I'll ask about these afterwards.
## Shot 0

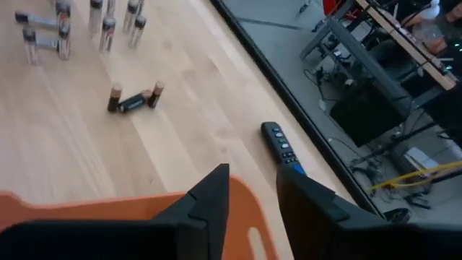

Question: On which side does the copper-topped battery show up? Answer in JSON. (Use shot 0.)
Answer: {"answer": "left"}

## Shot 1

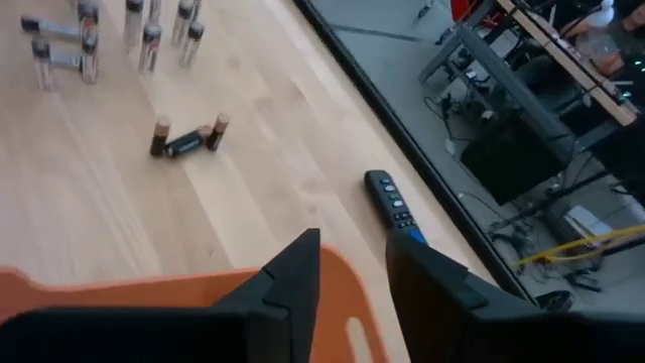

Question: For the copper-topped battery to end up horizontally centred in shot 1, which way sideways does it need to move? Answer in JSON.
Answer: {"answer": "right"}

